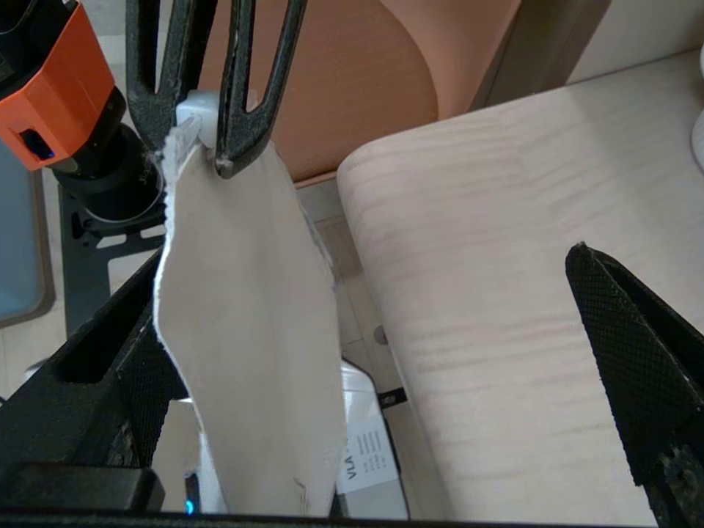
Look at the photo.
| lens-to-point [449, 255] distance | 33 cm |
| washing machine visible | no |
